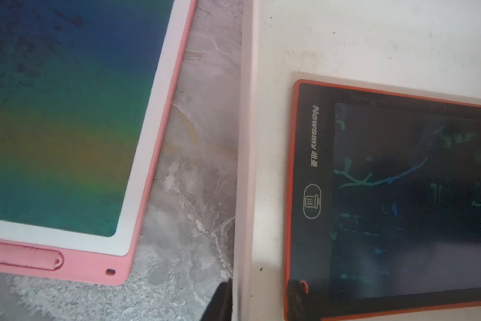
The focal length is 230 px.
Prompt: The writing tablet seen at 413,175 — how far ahead of the fingertips along the approach axis?
1: 34 mm
2: 82 mm
3: 53 mm
4: 22 mm
Response: 2

Prompt: The pink-framed tablet seen at 60,38 — how far ahead of the fingertips along the approach axis?
1: 76 mm
2: 150 mm
Response: 1

Prompt: Check the wrist cam and decide if the hand goes up or down to aim at the pink-framed tablet seen at 60,38.
1: up
2: down
Response: 1

Prompt: What's the vertical misalignment between the gripper heading and the writing tablet seen at 413,175, seen in the wrist cam? A rough figure will do.
Response: up 3 mm

Prompt: What's the lateral misalignment of the pink-framed tablet seen at 60,38 relative to the jaws?
1: right 107 mm
2: left 107 mm
Response: 2

